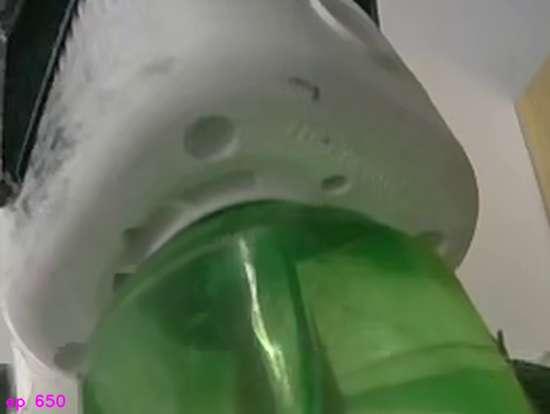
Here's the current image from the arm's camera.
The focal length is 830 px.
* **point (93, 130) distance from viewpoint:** 8.9 centimeters.
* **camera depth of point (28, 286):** 9.1 centimeters.
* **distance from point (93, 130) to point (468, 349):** 4.4 centimeters.
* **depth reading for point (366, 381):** 7.4 centimeters.
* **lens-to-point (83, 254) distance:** 9.0 centimeters.
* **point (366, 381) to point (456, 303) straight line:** 1.8 centimeters.
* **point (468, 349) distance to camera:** 8.0 centimeters.
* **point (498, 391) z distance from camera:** 7.7 centimeters.
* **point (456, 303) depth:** 8.7 centimeters.
